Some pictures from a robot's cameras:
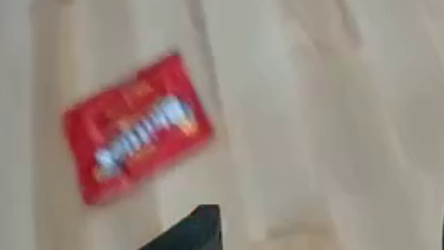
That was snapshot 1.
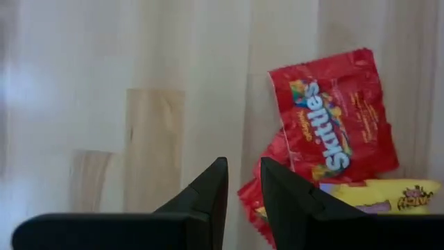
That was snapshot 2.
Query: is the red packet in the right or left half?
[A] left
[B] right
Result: B
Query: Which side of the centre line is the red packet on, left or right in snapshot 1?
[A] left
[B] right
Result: A
